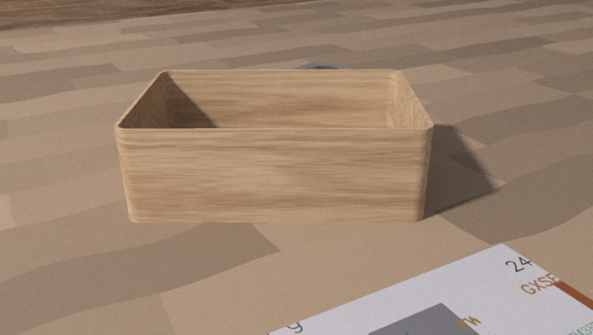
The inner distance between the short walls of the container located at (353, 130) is 0.123 meters.
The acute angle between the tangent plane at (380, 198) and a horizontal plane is 90 deg.
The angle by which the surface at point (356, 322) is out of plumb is 90 deg.
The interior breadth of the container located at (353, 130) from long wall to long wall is 0.082 meters.
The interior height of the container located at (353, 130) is 0.041 meters.
